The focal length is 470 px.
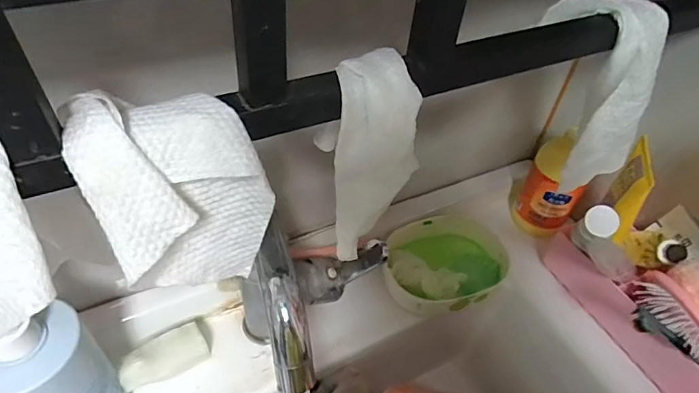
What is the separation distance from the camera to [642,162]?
414 millimetres

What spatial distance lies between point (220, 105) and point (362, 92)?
0.072 m

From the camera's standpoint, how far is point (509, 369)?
1.764ft

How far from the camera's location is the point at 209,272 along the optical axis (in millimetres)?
255

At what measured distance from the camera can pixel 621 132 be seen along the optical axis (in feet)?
1.188

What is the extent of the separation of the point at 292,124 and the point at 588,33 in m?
0.225

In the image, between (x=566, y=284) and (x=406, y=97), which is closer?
(x=406, y=97)

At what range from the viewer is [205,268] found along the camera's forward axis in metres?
0.251

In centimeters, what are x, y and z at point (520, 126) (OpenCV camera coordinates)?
(20.3, -8.3, 55.6)

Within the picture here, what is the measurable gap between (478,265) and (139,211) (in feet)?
1.364

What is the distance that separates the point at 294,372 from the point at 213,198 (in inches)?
4.67

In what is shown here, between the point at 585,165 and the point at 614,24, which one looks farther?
the point at 585,165

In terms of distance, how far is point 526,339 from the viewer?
1.704 feet

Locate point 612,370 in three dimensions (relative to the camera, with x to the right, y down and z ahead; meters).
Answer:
(0.258, 0.171, 0.460)

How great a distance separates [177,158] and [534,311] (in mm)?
429

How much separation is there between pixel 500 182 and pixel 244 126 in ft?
1.461

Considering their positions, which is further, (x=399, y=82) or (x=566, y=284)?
(x=566, y=284)

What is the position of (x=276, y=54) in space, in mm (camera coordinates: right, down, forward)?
(-33, -65, 214)

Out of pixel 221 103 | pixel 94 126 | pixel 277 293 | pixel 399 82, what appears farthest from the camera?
pixel 277 293

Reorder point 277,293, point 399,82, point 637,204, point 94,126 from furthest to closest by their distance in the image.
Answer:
1. point 637,204
2. point 277,293
3. point 399,82
4. point 94,126

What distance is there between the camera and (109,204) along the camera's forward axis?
0.196m

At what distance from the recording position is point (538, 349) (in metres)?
0.508

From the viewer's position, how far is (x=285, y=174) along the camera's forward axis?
416 mm
